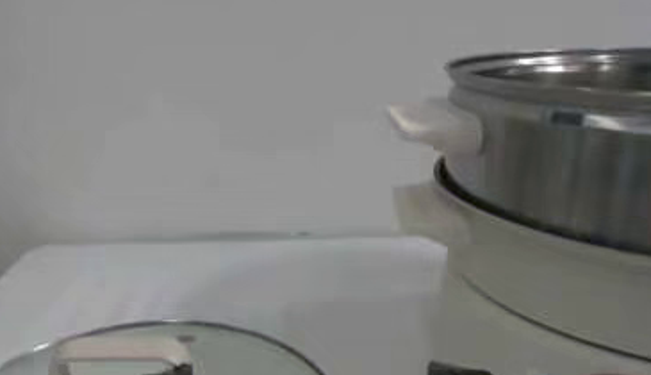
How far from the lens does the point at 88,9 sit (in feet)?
2.040

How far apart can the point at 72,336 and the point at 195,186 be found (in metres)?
0.246

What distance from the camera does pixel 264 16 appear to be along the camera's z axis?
25.02 inches

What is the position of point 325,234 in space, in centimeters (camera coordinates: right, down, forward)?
(-0.2, 5.7, 70.3)

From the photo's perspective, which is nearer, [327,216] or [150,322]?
[150,322]

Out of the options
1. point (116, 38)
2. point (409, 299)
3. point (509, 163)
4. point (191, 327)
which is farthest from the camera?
point (116, 38)

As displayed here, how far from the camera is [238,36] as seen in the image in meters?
0.639

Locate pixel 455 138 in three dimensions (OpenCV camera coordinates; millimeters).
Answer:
(73, -27, 344)

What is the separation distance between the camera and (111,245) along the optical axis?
676 mm

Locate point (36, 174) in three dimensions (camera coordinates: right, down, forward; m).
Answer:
(-0.338, -0.016, 0.664)

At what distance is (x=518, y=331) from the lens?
1.084 ft

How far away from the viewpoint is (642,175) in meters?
0.272

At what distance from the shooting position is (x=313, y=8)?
63.6cm

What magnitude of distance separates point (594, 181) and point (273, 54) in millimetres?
427

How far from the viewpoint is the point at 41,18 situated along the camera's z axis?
2.036ft

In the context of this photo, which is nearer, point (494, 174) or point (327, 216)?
point (494, 174)

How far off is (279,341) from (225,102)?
301 mm

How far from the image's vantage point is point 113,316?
51.3cm

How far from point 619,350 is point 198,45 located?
1.642 ft

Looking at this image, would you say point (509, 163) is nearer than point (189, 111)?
Yes

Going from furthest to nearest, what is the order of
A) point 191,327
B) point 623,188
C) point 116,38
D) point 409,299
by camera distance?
point 116,38 → point 409,299 → point 191,327 → point 623,188

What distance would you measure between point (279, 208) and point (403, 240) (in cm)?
15.0

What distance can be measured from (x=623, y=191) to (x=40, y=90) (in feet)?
1.934
